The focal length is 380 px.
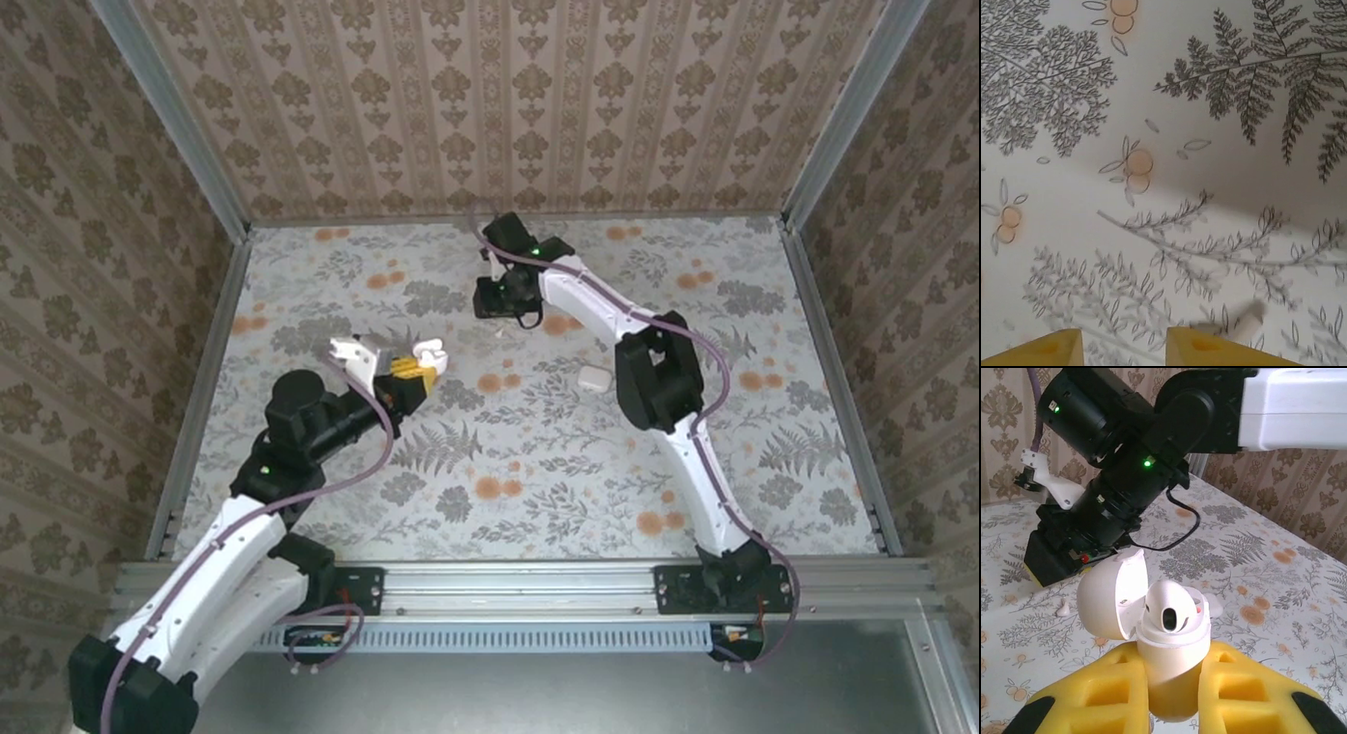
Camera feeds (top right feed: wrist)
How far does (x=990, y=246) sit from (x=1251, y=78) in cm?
12.6

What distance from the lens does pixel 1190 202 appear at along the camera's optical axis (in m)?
0.139

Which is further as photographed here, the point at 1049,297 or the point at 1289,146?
the point at 1049,297

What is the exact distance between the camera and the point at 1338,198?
5.05 inches

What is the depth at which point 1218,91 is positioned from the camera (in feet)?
0.448

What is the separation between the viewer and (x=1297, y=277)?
131 mm

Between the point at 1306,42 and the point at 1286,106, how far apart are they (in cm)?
2.1

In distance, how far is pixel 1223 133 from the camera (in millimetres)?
136

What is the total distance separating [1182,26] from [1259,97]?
0.038 meters

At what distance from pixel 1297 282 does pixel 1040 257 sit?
99 mm

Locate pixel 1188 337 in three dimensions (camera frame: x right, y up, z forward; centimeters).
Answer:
(0.5, -3.4, 8.2)

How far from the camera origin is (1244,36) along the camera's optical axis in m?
0.134

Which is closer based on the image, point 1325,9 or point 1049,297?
point 1325,9

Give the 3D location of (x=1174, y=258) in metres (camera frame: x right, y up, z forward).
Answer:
(0.004, -0.028, 0.140)

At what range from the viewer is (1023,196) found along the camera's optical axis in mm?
154

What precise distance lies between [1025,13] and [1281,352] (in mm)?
163

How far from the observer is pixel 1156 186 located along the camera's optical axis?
0.464ft

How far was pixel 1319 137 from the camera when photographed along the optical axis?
0.129 metres

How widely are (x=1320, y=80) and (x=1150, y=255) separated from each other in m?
0.083

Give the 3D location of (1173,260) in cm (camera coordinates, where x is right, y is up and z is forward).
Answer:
(0.3, -2.9, 14.0)
